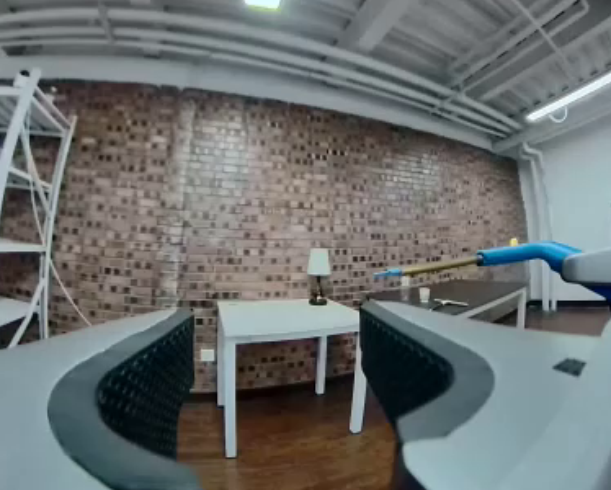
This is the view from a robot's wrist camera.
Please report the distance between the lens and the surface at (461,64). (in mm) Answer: 2006
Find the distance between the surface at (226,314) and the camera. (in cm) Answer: 141.1
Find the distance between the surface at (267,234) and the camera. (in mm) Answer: 1814
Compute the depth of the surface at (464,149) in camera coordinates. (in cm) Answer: 287.0
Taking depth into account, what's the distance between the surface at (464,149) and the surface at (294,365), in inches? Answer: 127.0
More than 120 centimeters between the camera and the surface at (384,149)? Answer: yes
